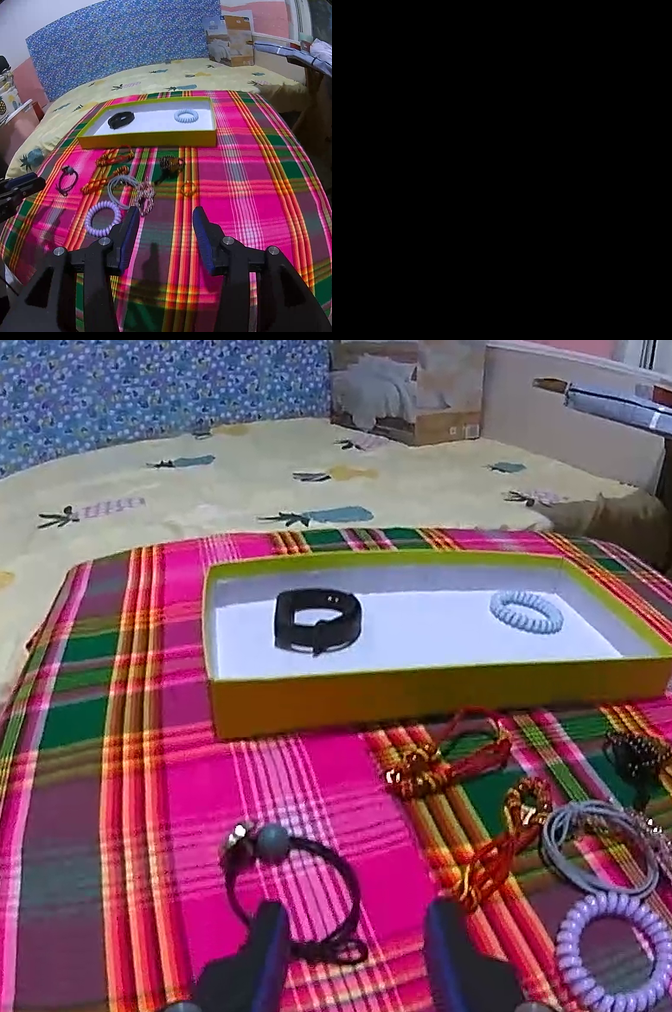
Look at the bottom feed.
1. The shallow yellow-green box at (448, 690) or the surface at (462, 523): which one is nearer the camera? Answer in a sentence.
The nearer to the camera, of the shallow yellow-green box at (448, 690) and the surface at (462, 523), is the shallow yellow-green box at (448, 690).
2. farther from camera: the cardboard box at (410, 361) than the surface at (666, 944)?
yes
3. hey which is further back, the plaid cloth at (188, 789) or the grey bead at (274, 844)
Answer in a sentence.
Of the pair the plaid cloth at (188, 789) and the grey bead at (274, 844), the one farther out is the plaid cloth.
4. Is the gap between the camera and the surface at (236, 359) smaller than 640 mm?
no
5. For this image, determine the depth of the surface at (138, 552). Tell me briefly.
The surface at (138, 552) is at a depth of 453 mm.
